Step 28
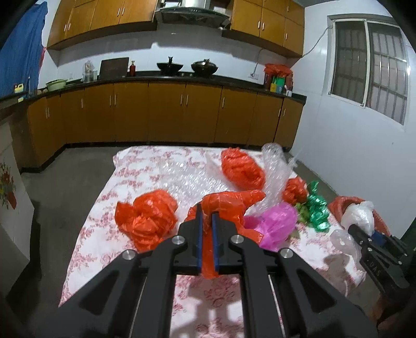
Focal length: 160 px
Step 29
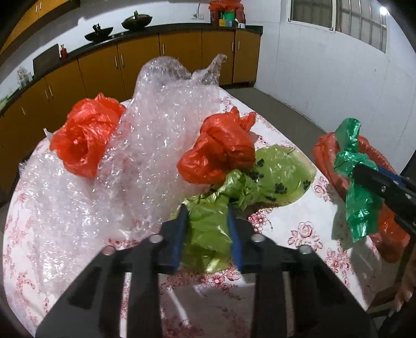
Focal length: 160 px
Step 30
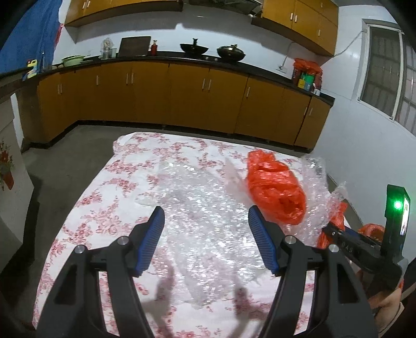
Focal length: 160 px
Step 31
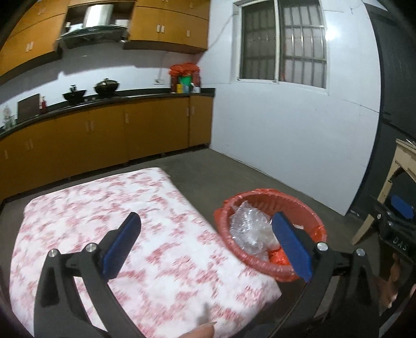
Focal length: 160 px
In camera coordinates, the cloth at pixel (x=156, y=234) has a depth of 30.2 centimeters.
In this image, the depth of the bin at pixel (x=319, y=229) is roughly 31.5 centimeters.
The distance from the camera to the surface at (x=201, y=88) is 208.7 centimeters.
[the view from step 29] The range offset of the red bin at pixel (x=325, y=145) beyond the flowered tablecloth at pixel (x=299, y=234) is 10.0 centimeters.
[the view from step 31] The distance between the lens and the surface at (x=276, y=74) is 131.7 centimeters.
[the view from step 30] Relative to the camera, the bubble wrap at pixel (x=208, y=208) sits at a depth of 22.9 centimeters.
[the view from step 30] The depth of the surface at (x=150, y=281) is 14.1 centimeters.
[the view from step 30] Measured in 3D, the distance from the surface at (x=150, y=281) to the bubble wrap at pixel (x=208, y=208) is 13.1 centimeters.
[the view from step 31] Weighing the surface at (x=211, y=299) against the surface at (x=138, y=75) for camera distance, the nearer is the surface at (x=211, y=299).
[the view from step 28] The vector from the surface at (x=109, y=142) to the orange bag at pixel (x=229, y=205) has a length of 188.2 centimeters.
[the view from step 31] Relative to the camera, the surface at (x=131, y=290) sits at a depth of 17.0 centimeters.
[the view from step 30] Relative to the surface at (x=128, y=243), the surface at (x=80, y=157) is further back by 97.0 centimeters.
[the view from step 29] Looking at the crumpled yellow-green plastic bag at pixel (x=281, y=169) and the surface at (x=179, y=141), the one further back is the crumpled yellow-green plastic bag at pixel (x=281, y=169).
